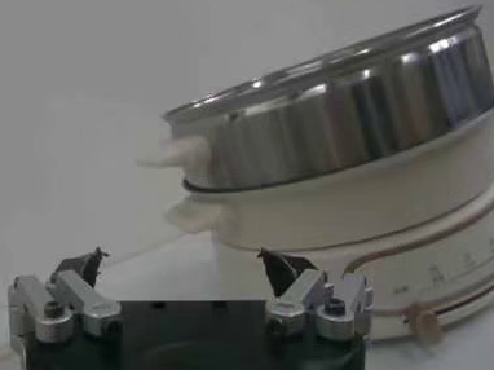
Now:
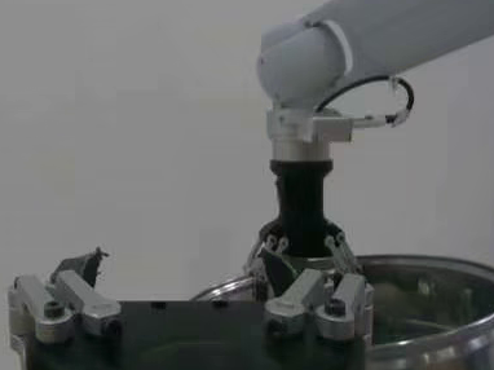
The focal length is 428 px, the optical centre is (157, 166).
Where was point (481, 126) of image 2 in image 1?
out of view
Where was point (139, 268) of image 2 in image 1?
[112, 125]
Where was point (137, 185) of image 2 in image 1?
[96, 40]
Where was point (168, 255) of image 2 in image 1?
[139, 108]
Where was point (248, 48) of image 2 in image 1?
out of view
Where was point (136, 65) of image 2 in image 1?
out of view
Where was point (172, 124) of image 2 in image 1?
out of view
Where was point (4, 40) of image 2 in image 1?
out of view
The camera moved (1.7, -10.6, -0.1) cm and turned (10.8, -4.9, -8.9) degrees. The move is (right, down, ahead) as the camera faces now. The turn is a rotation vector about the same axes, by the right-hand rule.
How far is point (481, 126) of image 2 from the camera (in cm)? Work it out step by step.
Same point in image 1: out of view, so can't triangulate
Depth by eye ≈ 81.2 cm
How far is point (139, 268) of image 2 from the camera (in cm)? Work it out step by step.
Same point in image 1: (112, 125)
Lens distortion: small
Corrected for the turn = (112, 125) rotated by (-10.8, 4.9, 8.9) degrees = (149, 202)
Disparity in y = 202 - 268 = -66 px
Pixels from centre = 202 - 166 = 36 px
Depth = (focal length * move down - pixels from centre * move ahead) / disparity = (428 * (-10.6) - 36 * (-0.1)) / (-66) = (-4536.8 - (-3.6)) / (-66) = -4533.2 / (-66) = 68.7 cm
